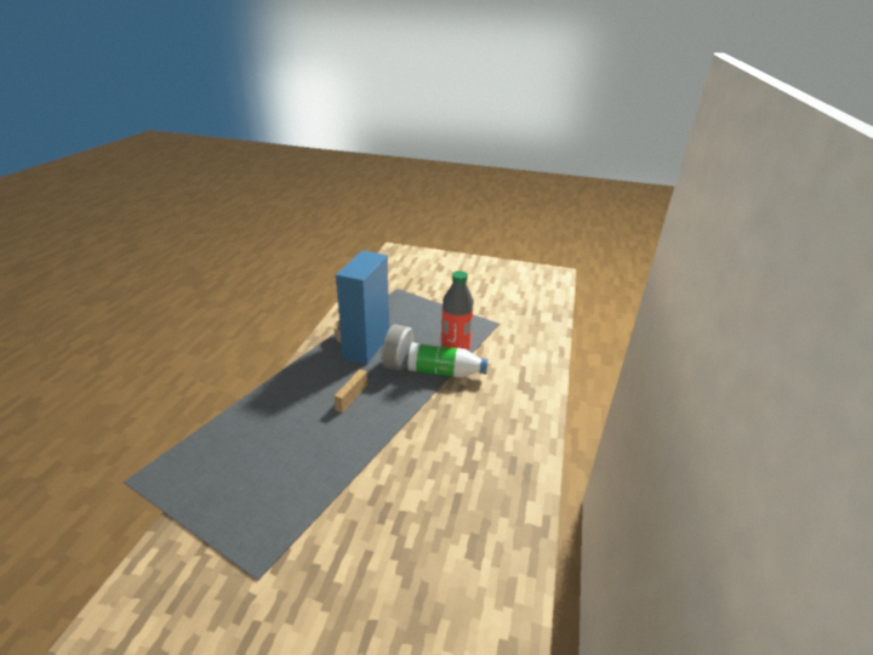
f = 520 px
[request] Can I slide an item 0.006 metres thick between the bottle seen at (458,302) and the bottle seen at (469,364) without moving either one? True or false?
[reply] True
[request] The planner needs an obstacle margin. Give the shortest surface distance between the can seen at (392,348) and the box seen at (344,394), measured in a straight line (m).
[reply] 0.038 metres
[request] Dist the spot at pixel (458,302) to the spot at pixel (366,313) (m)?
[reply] 0.171 metres
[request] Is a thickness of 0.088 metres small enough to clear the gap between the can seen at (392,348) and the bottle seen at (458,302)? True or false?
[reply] False
